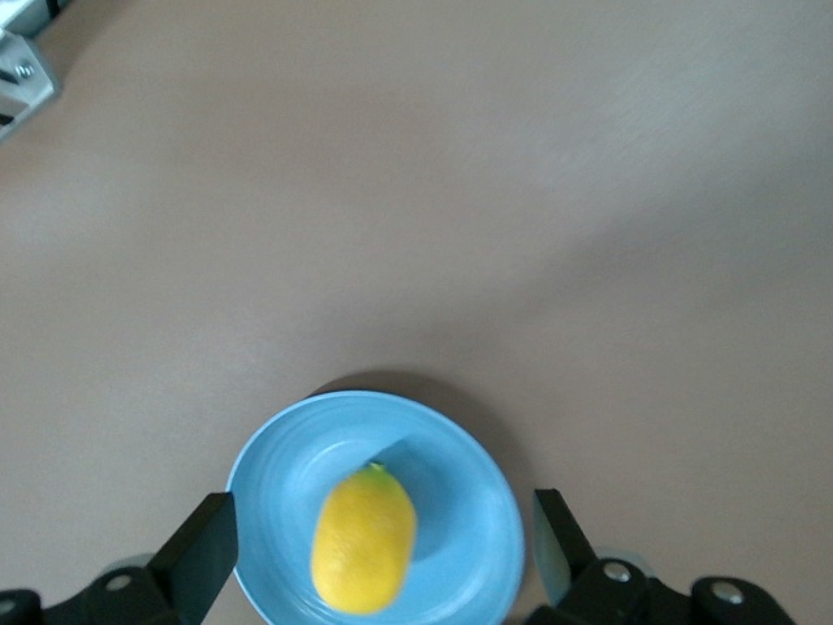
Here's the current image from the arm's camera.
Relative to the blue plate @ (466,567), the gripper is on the left.
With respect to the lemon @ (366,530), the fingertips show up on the right side of the frame.
